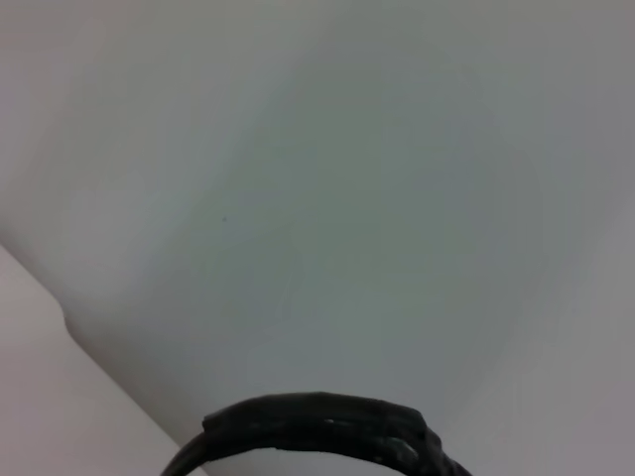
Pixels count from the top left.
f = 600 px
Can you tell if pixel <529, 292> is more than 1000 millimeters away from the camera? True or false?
False.

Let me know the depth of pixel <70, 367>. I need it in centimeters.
48.5

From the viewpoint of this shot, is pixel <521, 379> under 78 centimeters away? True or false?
True.

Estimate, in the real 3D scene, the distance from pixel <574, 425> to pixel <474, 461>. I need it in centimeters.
7.2

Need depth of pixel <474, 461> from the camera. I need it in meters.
0.426

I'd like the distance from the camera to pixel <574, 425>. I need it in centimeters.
40.3

